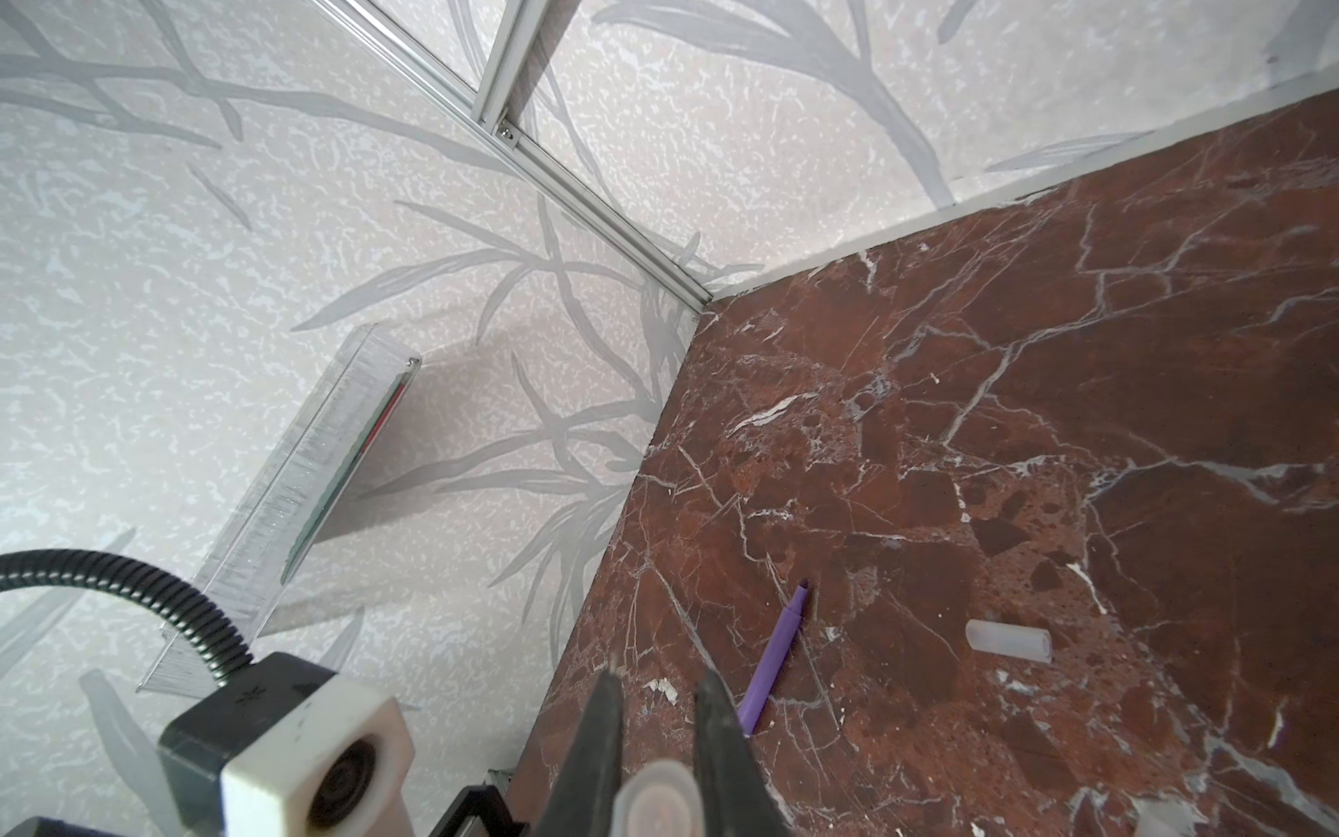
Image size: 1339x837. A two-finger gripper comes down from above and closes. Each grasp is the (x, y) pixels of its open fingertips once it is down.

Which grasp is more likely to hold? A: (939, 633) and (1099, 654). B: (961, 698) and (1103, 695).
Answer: A

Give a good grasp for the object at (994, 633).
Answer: [[1009, 607], [1013, 682]]

